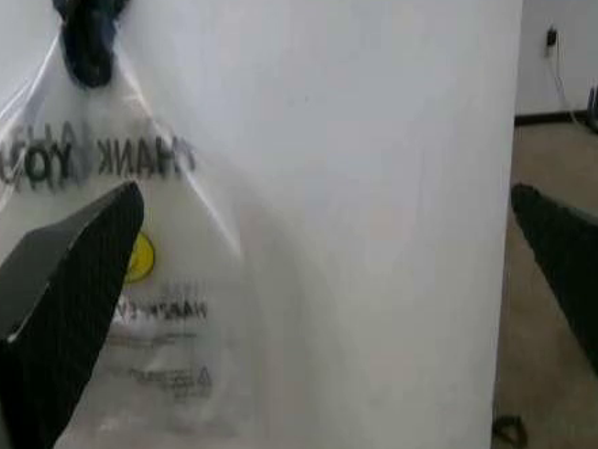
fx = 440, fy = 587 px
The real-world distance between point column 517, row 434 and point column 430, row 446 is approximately 251mm.
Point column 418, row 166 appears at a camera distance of 567mm.
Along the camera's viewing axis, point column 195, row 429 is 532mm out.
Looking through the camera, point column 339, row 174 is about 556mm away.
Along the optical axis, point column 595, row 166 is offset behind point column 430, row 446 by 1472mm.
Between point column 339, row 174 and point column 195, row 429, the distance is 291mm.
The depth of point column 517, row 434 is 824mm.
